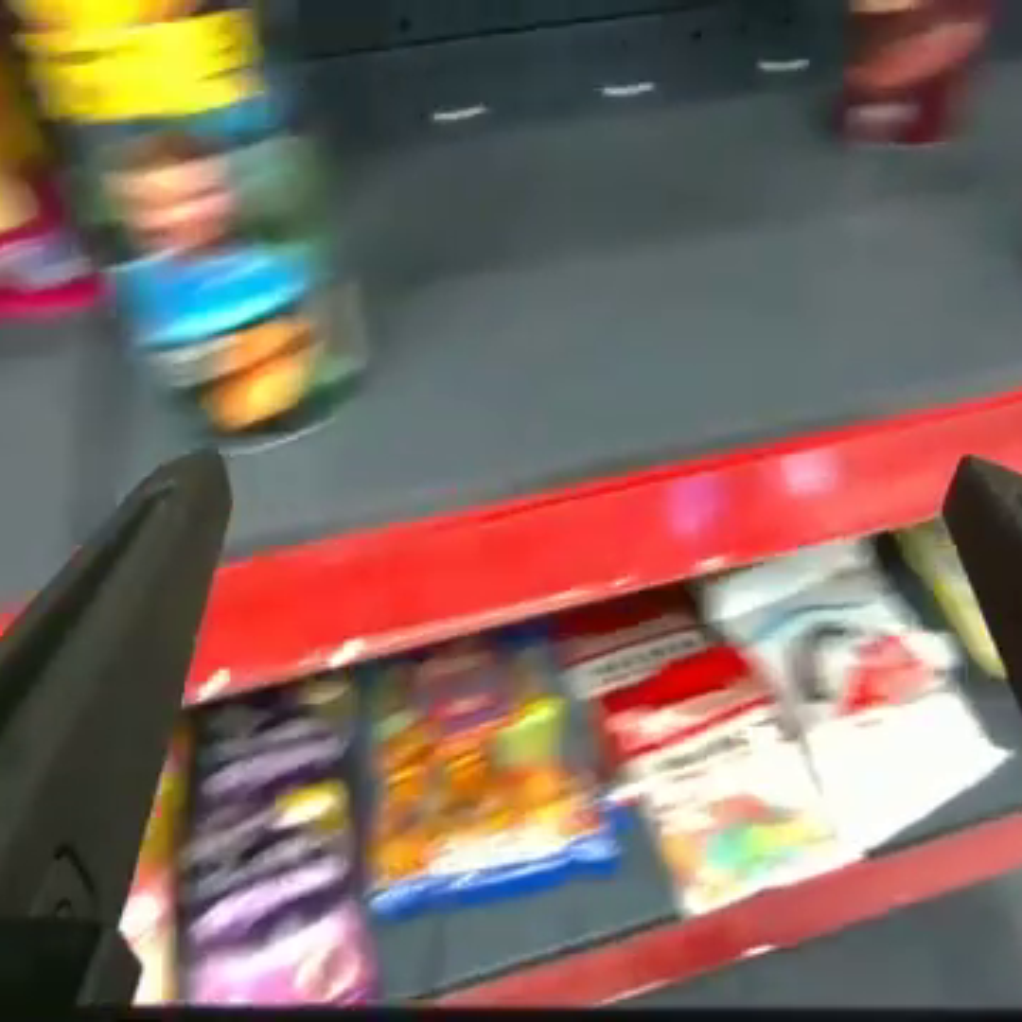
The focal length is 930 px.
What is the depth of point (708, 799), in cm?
64.4
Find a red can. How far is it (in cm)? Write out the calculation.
Position in the image: (926, 83)
Edge pixels: (844, 72), (969, 72)
Apparent span = 969 - 844 = 125 px
Actual span: about 6.0 cm
Depth = focal length * actual span / apparent span = 930 * 6.0 / 125 = 44.6 cm
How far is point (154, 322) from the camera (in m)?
0.301
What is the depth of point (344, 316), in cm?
39.0
